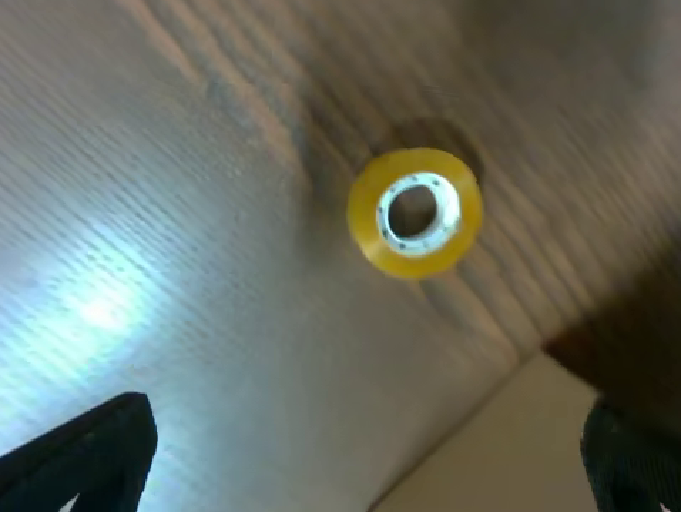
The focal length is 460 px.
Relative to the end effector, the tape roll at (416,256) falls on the right.
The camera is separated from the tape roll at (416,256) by 7.7 inches.
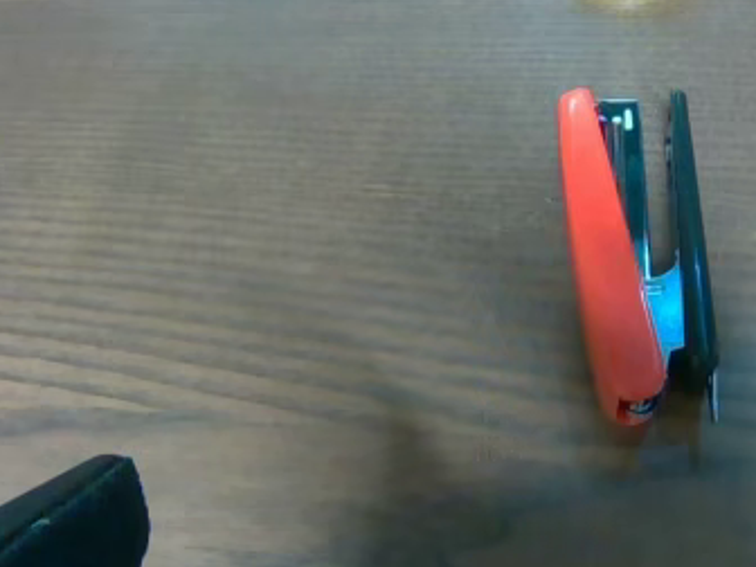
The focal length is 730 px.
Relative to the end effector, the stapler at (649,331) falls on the right.
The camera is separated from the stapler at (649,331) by 7.0 inches.
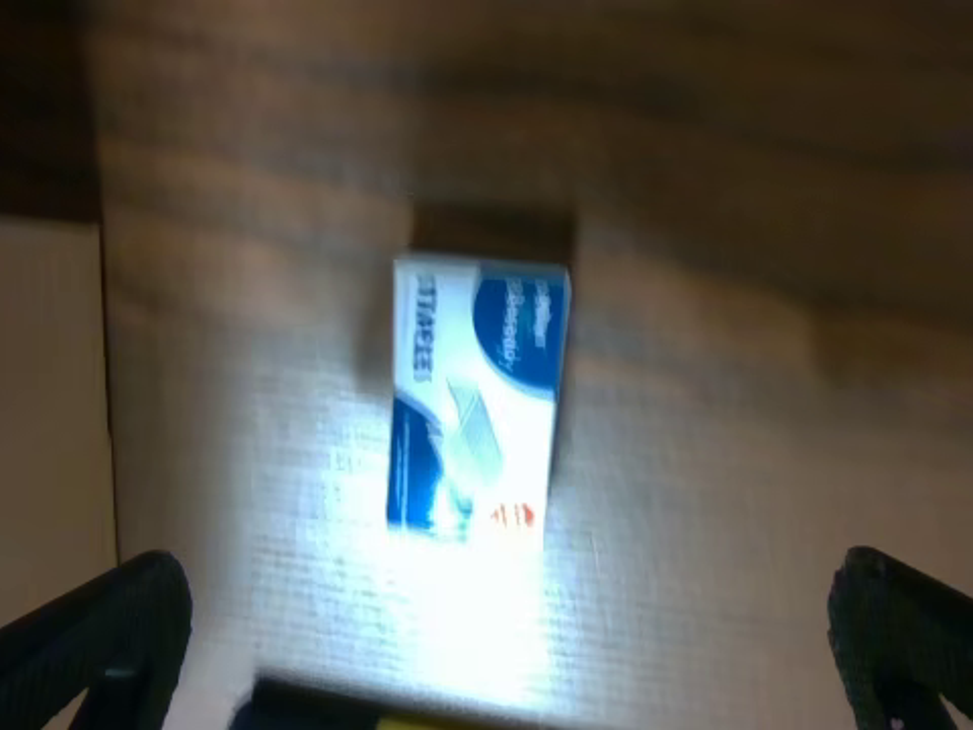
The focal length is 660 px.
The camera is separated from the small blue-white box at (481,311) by 4.5 inches.
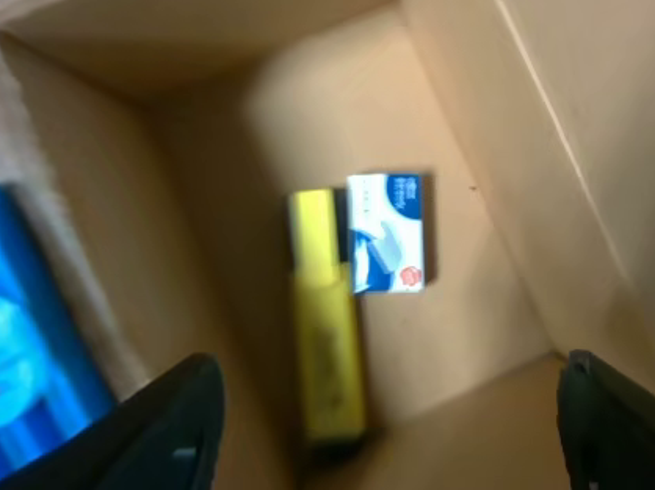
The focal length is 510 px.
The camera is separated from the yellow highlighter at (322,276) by 8.8 inches.
